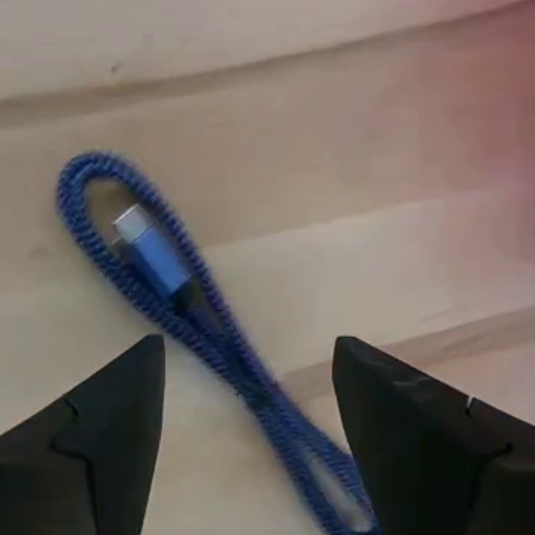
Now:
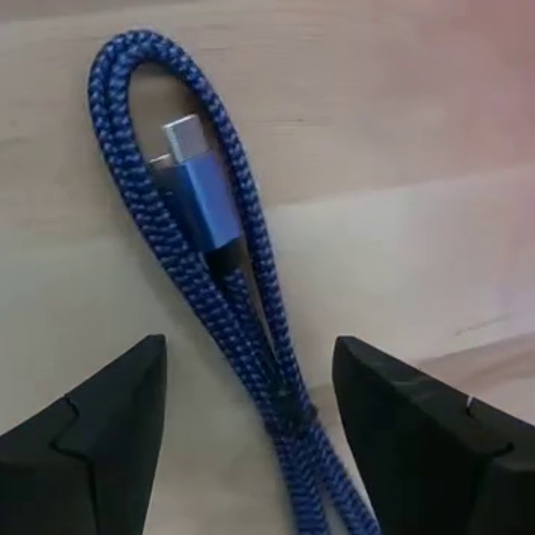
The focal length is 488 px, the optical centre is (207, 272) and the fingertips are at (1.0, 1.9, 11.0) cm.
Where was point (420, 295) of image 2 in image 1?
[382, 295]
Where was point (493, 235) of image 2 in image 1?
[438, 248]
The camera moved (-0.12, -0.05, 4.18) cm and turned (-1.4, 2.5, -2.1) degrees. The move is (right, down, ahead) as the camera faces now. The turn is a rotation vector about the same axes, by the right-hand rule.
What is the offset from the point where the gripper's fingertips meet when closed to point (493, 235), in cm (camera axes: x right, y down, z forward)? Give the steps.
In image 1: (438, 248)
Lens distortion: small
Corrected for the turn = (438, 248) rotated by (1.4, -2.5, 2.1) degrees = (414, 245)
Disparity in x = 414 - 493 = -79 px
Pixels from centre = 414 - 207 = 207 px
Depth = (focal length * move right - pixels from centre * move ahead) / disparity = (488 * (-0.12) - 207 * 4.18) / (-79) = (-58.56 - 865.26) / (-79) = -923.82 / (-79) = 11.7 cm
Right of the camera = (x - centre x) * depth / focal length = (493 - 207) * 11.7 / 488 = 6.9 cm
Down from the camera = (y - centre y) * depth / focal length = (235 - 272) * 11.7 / 488 = -0.9 cm
Offset = (right, down, depth) - fingertips = (6.9, -0.9, 11.7) - (1.0, 1.9, 11.0) = (5.9, -2.8, 0.7) cm
Is that point where the fingertips would close? no
